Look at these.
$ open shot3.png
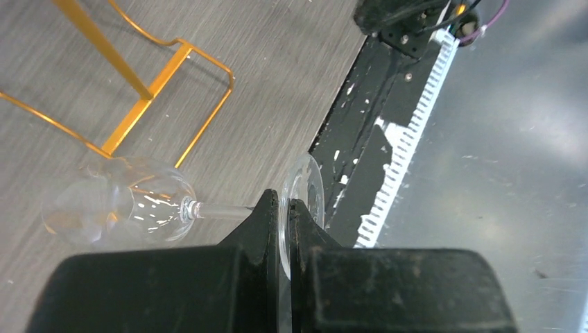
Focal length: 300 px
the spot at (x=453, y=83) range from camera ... 44.2 centimeters
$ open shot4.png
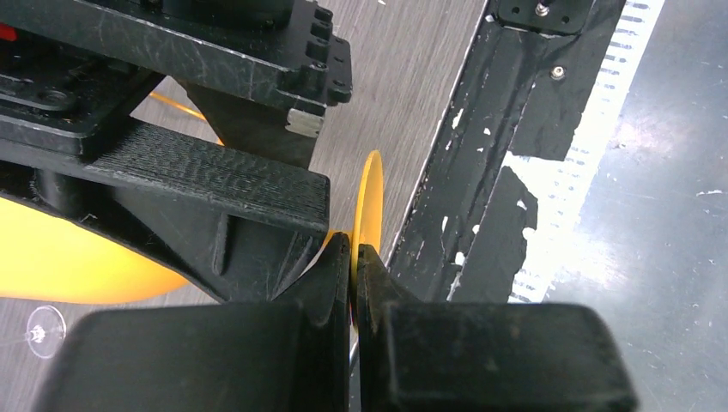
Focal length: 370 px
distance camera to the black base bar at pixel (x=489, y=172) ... 32.5 centimeters
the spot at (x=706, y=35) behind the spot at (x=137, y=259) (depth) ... 13.8 centimeters
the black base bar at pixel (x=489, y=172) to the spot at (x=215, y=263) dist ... 26.4 centimeters
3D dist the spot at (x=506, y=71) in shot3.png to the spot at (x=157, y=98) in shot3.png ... 51.1 centimeters
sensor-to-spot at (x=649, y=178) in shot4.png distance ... 28.7 centimeters
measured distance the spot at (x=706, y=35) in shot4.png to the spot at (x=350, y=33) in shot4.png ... 29.1 centimeters
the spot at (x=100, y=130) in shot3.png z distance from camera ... 34.7 centimeters
